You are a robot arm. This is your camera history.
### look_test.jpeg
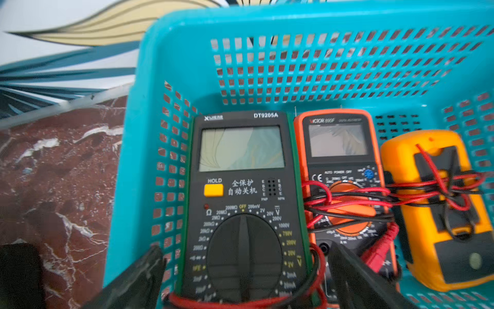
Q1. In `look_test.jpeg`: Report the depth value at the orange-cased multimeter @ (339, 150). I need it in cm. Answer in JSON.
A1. {"value_cm": 17.0}

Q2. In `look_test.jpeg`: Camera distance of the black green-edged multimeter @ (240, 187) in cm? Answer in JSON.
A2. {"value_cm": 11.8}

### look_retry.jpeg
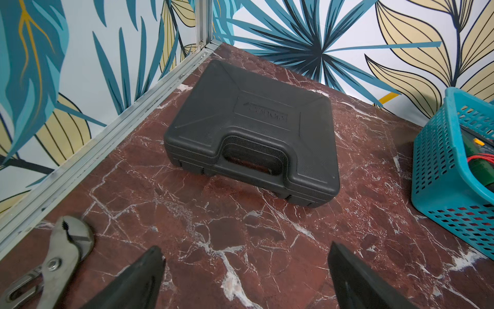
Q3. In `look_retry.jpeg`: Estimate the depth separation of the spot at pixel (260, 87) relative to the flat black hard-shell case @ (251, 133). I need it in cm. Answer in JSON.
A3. {"value_cm": 5.7}

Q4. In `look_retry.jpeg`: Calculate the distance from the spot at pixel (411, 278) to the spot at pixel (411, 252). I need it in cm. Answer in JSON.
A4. {"value_cm": 3.6}

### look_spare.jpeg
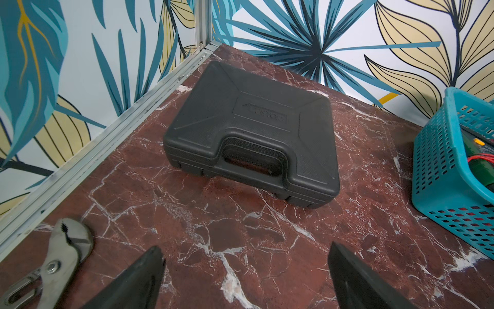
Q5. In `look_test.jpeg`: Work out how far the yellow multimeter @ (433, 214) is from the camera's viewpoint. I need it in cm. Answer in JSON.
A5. {"value_cm": 16.1}

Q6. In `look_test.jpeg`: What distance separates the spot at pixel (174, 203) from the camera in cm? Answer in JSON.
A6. {"value_cm": 14.1}

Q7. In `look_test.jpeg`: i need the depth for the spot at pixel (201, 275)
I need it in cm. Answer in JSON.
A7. {"value_cm": 9.8}

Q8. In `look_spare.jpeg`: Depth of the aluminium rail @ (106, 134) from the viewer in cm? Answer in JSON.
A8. {"value_cm": 31.1}

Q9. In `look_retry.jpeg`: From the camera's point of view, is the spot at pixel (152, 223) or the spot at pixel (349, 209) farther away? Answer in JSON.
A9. {"value": "spot at pixel (349, 209)"}

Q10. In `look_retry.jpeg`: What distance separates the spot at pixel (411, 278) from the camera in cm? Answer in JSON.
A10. {"value_cm": 23.8}

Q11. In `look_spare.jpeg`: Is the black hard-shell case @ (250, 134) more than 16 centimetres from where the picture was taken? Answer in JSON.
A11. {"value": true}

